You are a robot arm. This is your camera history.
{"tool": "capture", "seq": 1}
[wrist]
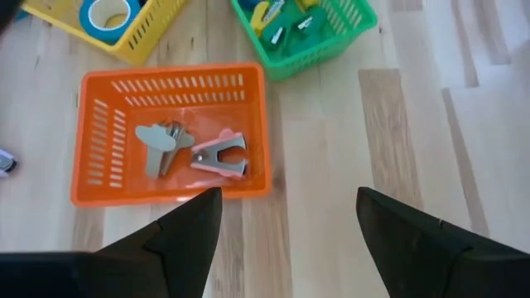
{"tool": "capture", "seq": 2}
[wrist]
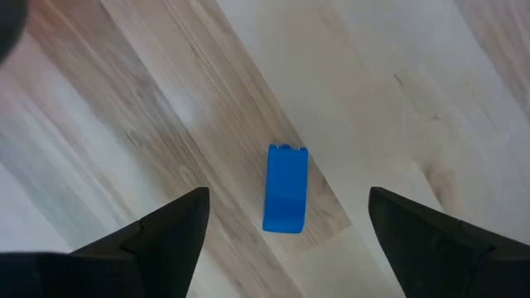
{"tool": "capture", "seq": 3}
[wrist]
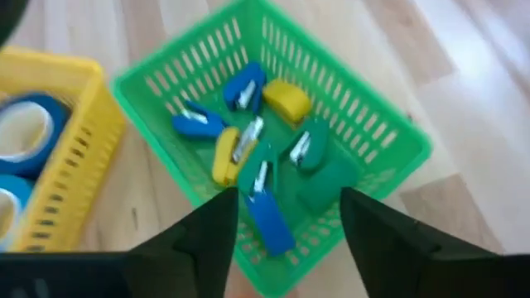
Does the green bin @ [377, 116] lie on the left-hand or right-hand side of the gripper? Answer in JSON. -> {"result": "right"}
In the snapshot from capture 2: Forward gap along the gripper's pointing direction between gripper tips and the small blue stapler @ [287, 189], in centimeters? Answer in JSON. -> {"result_cm": 0.6}
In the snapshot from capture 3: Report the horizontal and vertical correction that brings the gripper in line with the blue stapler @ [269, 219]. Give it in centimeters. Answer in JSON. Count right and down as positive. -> {"right_cm": -0.9, "down_cm": 3.5}
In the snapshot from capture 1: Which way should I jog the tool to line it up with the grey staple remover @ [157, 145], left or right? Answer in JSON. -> {"result": "left"}
